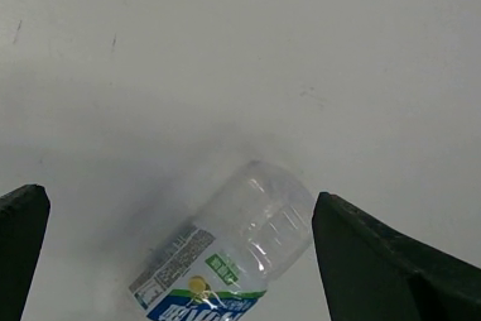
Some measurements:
[request] Forward distance along the gripper's axis, fingertips to the bottle located at 213,269?
A: 94 millimeters B: 58 millimeters
[reply] B
[request] State whether the bottle located at 213,269 appears left or right of the gripper.
A: right B: left
[reply] A
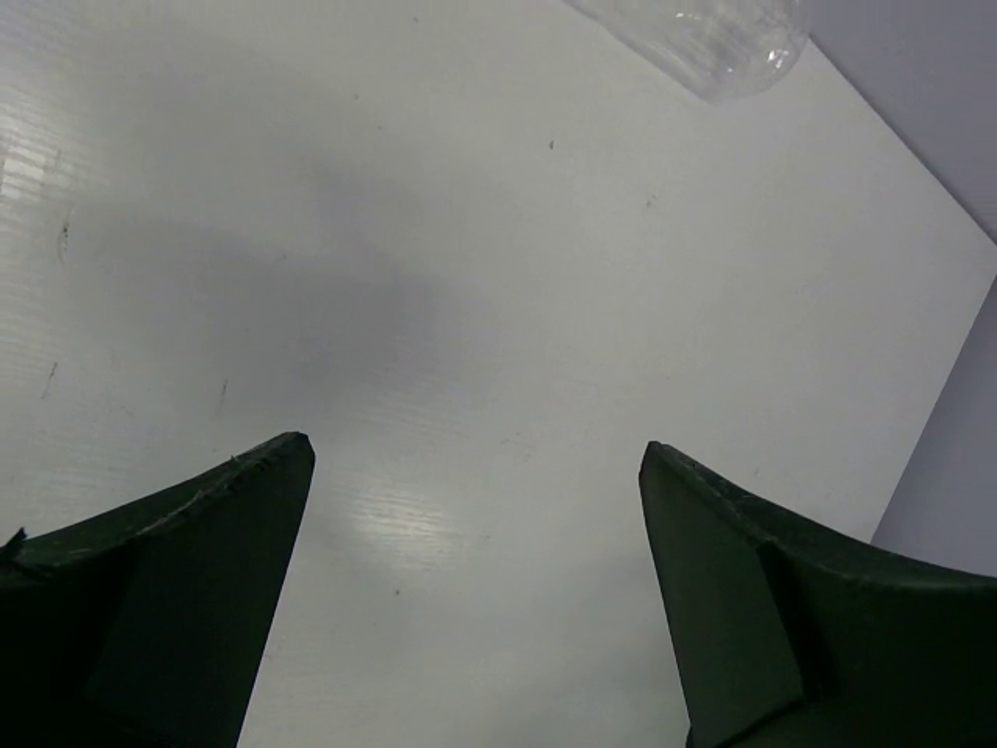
[request] Forward distance along the gripper's axis, fingertips to the bottle?
A: 431 millimeters B: 636 millimeters C: 937 millimeters D: 292 millimeters
[reply] D
[request] State whether the bottle appears left or right of the gripper.
A: right B: left
[reply] A
